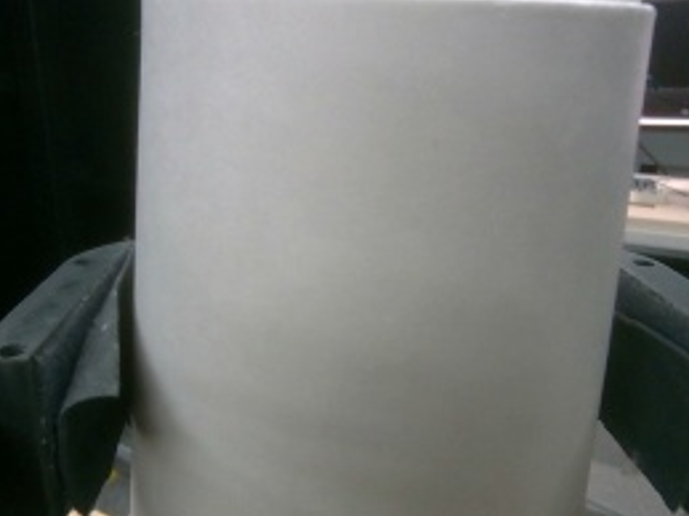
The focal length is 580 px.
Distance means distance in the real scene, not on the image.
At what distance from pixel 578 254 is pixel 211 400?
0.04 meters

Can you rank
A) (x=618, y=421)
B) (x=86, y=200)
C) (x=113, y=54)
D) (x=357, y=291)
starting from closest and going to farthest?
1. (x=357, y=291)
2. (x=618, y=421)
3. (x=113, y=54)
4. (x=86, y=200)

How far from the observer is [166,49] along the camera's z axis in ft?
0.21

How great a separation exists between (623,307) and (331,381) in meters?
0.05

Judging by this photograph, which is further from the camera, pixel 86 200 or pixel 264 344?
pixel 86 200

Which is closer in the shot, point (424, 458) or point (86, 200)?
point (424, 458)

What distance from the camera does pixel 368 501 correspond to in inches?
2.65

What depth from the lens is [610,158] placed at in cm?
6.5

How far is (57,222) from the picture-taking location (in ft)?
4.34

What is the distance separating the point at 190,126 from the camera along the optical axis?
6.3 centimetres

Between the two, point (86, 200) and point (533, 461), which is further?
point (86, 200)

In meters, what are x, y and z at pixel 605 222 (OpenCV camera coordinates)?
(0.030, -0.004, 0.068)

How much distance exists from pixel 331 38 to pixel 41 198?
1444mm

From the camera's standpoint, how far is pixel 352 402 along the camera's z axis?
0.06 metres

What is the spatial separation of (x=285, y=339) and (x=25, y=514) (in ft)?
0.12

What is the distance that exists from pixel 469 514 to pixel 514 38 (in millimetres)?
53

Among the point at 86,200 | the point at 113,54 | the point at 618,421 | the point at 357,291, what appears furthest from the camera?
the point at 86,200

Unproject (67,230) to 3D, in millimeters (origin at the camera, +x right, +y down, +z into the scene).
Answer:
(-668, -67, 1346)

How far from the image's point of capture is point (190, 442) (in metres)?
0.07

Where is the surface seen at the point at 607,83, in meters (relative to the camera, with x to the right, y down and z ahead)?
(0.027, -0.018, 0.062)

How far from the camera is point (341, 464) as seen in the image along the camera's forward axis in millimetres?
66

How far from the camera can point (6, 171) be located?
128.1cm

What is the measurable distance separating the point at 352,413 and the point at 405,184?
0.03 metres
